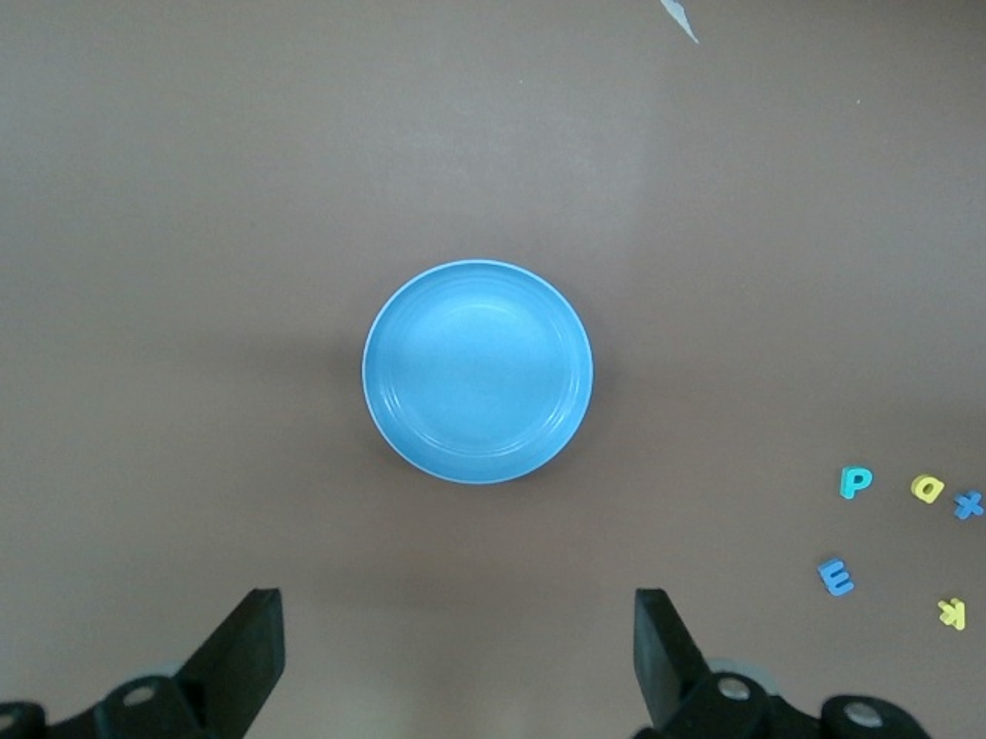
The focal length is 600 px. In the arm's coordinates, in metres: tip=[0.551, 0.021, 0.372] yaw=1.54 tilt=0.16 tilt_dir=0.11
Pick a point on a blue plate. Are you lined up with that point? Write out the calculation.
Blue plate: pixel (479, 373)
Spot straight below the gripper: (475, 341)
Gap right in the picture: about 0.004 m
Gap up in the picture: about -0.028 m
Picture right, in the arm's axes = (cos(yaw), sin(yaw)) = (cos(1.54), sin(1.54)) = (0.031, 1.000)
Picture up, in the arm's axes = (-sin(yaw), cos(yaw)) = (-1.000, 0.031)
Move = gap right * picture right + gap up * picture up = 0.004 * (0.031, 1.000) + (-0.028) * (-1.000, 0.031) = (0.028, 0.003) m
Goal = tip + move = (0.551, 0.021) + (0.028, 0.003) = (0.579, 0.024) m
Distance to move = sqrt(0.028^2 + 0.003^2) = 0.028 m
Lined up (within 0.02 m)? 0.028 >= 0.02, so no
